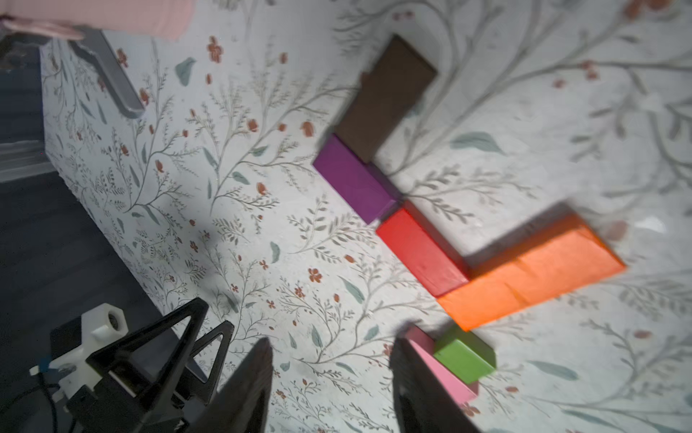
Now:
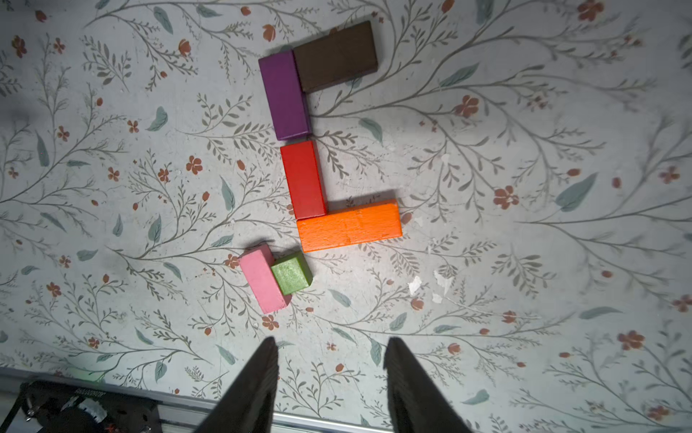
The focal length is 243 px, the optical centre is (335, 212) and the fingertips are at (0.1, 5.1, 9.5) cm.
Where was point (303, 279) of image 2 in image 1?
[482, 361]
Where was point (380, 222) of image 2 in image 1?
[564, 260]
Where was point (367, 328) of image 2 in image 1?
[633, 408]
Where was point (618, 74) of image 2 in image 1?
out of view
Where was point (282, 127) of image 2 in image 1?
[363, 209]
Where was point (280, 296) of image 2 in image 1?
[463, 386]
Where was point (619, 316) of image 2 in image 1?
out of view
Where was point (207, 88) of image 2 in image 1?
[290, 208]
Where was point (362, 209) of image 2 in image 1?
[521, 253]
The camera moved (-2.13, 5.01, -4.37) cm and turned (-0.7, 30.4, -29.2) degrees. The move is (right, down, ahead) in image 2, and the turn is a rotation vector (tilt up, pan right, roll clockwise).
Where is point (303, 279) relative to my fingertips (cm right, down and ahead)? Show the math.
Match in image 1: (482, 361)
Lens distortion: small
With the camera's turn undone = (482, 361) rotated by (0.7, -30.4, 29.2) degrees = (264, 363)
Parallax in y = 363 − 279 = 84 px
Pixels from centre = 363 − 212 = 151 px
Depth = (focal length × move down − pixels from centre × move ahead) ÷ parallax = (243 × 5.01 − 151 × (-4.37)) ÷ 84 = (1217.43 − (-659.87)) ÷ 84 = 1877.3 ÷ 84 = 22.3 cm
Right of the camera ≈ -3.0 cm
Down from the camera ≈ 5.8 cm
Offset = (right, down, depth) − fingertips = (-3.0, 5.8, 22.3) − (0.1, 5.1, 9.5) = (-3.1, 0.7, 12.8) cm
Between the fingers? no
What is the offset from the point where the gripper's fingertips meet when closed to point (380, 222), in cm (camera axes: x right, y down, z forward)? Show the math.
Match in image 1: (564, 260)
Lens distortion: small
With the camera's turn undone = (564, 260) rotated by (0.7, -30.4, 29.2) degrees = (358, 299)
Parallax in y = 299 − 222 = 77 px
Pixels from centre = 299 − 212 = 87 px
Depth = (focal length × move down − pixels from centre × move ahead) ÷ parallax = (243 × 5.01 − 87 × (-4.37)) ÷ 77 = (1217.43 − (-380.19)) ÷ 77 = 1597.62 ÷ 77 = 20.7 cm
Right of the camera = (x − centre x) × depth ÷ focal length = (380 − 335) × 20.7 ÷ 243 = 3.8 cm
Down from the camera = (y − centre y) × depth ÷ focal length = (222 − 212) × 20.7 ÷ 243 = 0.9 cm
Offset = (right, down, depth) − fingertips = (3.8, 0.9, 20.7) − (0.1, 5.1, 9.5) = (3.7, -4.2, 11.2) cm
Between the fingers? no
